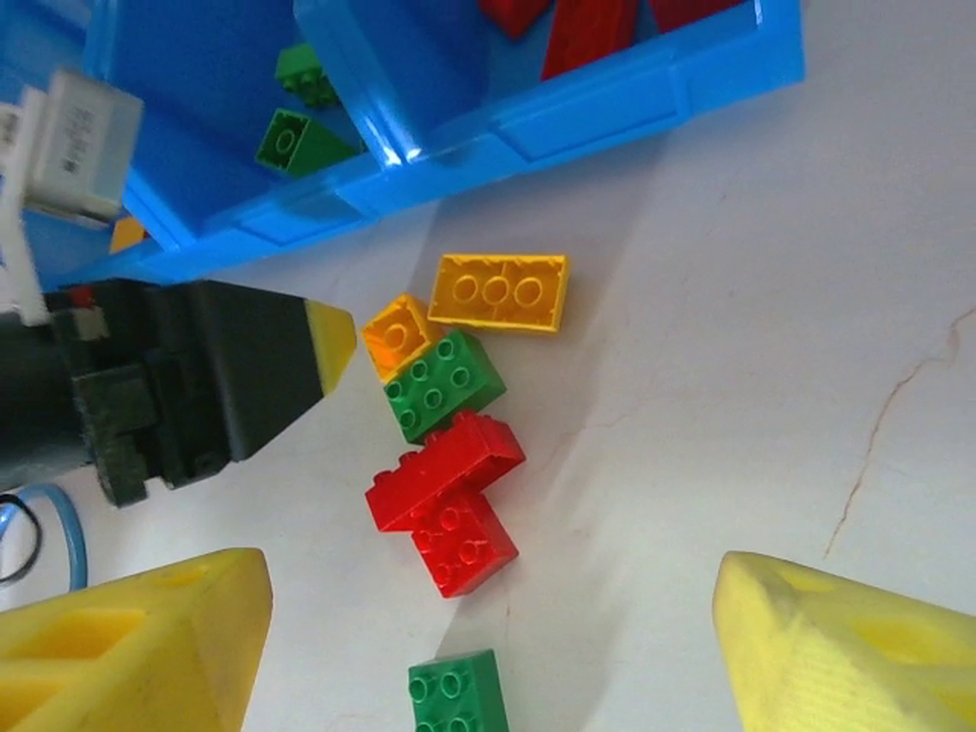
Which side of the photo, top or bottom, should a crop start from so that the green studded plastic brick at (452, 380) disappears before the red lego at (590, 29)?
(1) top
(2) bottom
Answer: 2
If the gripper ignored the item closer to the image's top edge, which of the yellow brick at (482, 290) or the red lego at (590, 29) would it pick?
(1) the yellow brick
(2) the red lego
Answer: 1
